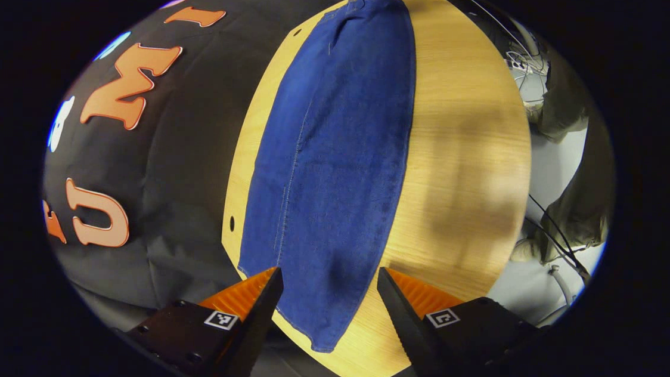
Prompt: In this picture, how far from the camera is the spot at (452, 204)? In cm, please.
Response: 13.0 centimetres.

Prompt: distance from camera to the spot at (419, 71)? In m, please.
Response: 0.153 metres.

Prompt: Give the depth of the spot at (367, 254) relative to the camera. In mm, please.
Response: 183 millimetres.

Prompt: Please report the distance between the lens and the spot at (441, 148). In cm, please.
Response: 14.1 centimetres.

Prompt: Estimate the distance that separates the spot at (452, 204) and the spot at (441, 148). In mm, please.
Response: 54 millimetres.

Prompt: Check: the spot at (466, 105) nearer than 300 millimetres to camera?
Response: Yes.

